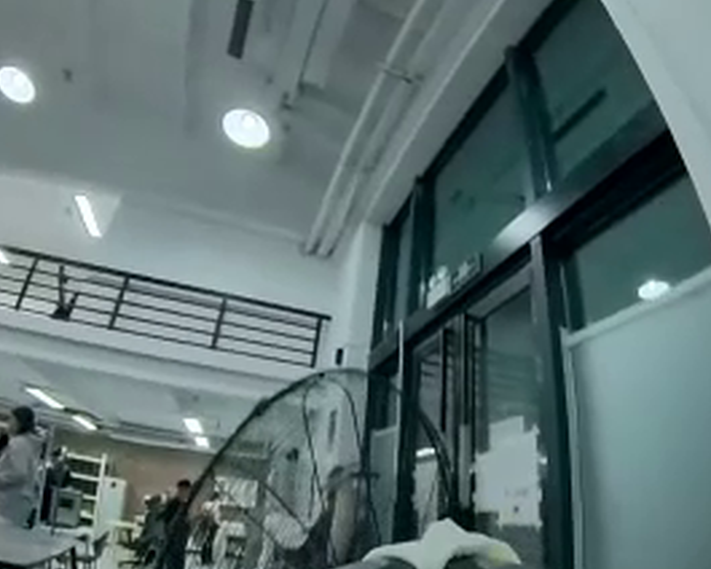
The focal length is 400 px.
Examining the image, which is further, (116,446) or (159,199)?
(116,446)

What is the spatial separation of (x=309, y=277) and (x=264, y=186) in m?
1.35

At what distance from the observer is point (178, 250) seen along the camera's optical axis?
5202 mm

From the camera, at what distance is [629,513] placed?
104.9cm

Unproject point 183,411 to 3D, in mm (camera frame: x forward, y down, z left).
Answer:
(5776, 1796, 2596)

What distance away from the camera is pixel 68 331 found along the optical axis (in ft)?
13.97

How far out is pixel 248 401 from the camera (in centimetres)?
482.5

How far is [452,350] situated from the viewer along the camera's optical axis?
101.67 inches

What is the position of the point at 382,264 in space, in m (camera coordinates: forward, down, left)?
(4.714, -0.236, -0.301)

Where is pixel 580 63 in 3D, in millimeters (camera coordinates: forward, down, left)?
(2202, -1445, -1322)

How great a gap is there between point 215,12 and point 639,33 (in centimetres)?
405.0

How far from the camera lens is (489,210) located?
2807 mm

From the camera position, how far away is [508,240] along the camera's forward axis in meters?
2.15

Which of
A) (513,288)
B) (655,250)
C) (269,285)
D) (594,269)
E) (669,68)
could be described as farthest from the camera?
(269,285)

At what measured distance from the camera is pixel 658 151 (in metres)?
1.32

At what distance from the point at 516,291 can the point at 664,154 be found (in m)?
1.01

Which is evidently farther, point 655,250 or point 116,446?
point 116,446

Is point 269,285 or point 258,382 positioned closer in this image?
point 258,382

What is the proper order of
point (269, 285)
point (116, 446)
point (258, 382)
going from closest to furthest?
point (258, 382)
point (269, 285)
point (116, 446)

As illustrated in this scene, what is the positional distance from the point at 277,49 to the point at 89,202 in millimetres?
3104

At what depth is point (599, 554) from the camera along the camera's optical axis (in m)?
1.09

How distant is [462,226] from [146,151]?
428.5 cm

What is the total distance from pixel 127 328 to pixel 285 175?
2.75 m
